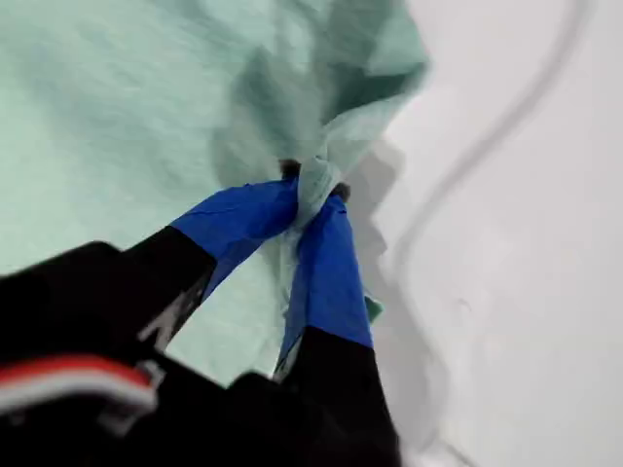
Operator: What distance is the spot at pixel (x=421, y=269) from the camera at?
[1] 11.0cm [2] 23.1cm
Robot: [2] 23.1cm
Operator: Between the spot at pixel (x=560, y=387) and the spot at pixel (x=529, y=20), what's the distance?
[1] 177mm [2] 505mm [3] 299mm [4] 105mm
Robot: [1] 177mm
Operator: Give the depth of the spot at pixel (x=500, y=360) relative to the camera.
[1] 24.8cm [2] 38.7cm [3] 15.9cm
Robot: [1] 24.8cm
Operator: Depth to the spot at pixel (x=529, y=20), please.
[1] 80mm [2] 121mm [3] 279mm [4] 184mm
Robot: [4] 184mm
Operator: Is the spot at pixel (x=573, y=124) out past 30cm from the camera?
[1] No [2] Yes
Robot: [1] No
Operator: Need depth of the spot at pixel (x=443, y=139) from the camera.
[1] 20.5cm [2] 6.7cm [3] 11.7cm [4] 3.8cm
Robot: [1] 20.5cm
